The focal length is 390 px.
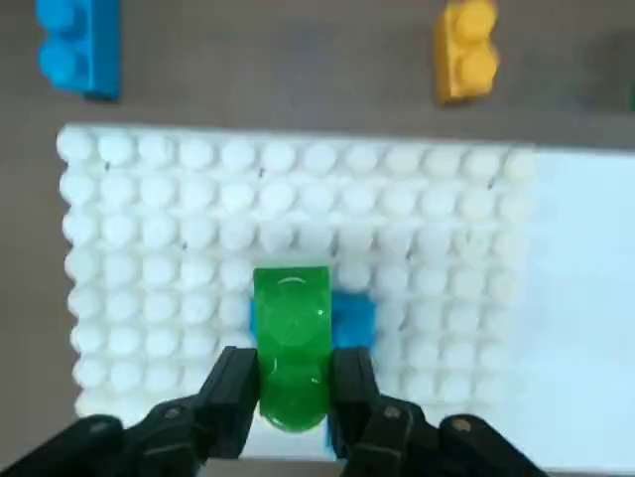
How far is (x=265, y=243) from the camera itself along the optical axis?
0.306 metres

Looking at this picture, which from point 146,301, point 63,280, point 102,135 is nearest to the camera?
point 102,135

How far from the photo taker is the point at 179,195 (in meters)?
0.303

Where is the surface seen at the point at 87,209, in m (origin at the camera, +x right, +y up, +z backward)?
(-0.187, 0.027, -0.305)

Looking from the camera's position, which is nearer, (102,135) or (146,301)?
(102,135)

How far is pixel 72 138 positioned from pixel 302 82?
18.4 cm

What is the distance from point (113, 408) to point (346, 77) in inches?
13.73

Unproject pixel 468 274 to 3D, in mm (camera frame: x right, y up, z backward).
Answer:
(120, -26, -311)

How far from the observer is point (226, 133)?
316 millimetres

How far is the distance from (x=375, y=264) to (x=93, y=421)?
24.6cm

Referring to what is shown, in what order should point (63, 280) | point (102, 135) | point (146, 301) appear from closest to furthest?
point (102, 135)
point (146, 301)
point (63, 280)

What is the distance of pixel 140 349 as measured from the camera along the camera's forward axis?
325mm

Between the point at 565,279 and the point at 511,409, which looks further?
the point at 511,409

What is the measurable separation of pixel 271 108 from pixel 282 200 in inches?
3.27

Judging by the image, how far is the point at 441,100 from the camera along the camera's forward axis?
319 millimetres

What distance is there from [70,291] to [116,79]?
0.632 ft

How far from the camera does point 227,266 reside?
310 millimetres

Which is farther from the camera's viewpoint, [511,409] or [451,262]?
[511,409]

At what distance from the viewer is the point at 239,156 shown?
294 mm

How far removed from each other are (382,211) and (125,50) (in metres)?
0.250

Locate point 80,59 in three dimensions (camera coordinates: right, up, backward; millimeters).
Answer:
(-174, 133, -276)

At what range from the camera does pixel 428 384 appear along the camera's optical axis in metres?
0.328

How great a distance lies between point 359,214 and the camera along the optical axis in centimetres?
30.6
